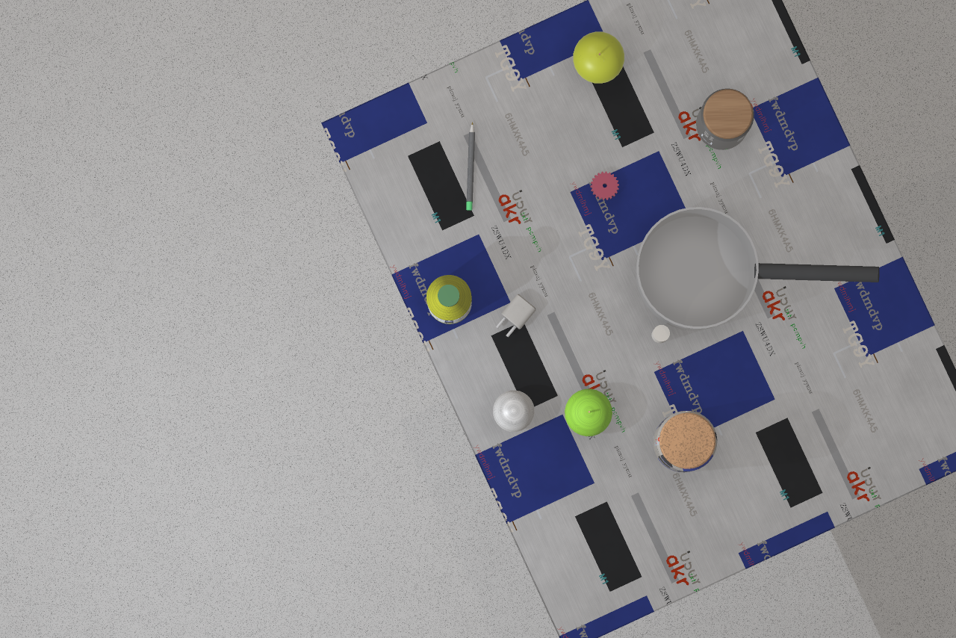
Q1. Would you say point 874,535 or the jar at 724,119 is farther from the camera? Answer in a sentence.
A1. Between point 874,535 and the jar at 724,119, the one lying at greater depth is point 874,535.

Q2. Point 588,415 is less than 700 centimetres from camera, true? Reply YES or NO.
A2. YES.

Q3. The pot at 713,269 — depth in cm? Tell me briefly.
A3. The scene depth at the pot at 713,269 is 517 centimetres.

Q4. Length of the straight line joining the pot at 713,269 and the gear at 604,190 in cm? Answer in a sentence.
A4. The pot at 713,269 and the gear at 604,190 sit about 19 centimetres from each other.

Q5. What distance is the charger at 517,313 from the camera at in cm? Answer in a sentence.
A5. The charger at 517,313 lies at roughly 515 centimetres from the camera.

Q6. Which object, point 737,223 or point 317,14, has more distance to the camera? Answer in a sentence.
A6. Between point 737,223 and point 317,14, the more distant from the lens is point 317,14.

Q7. What's the camera's distance to the gear at 604,190 in cm? Answer in a sentence.
A7. The gear at 604,190 lies at roughly 517 centimetres from the camera.

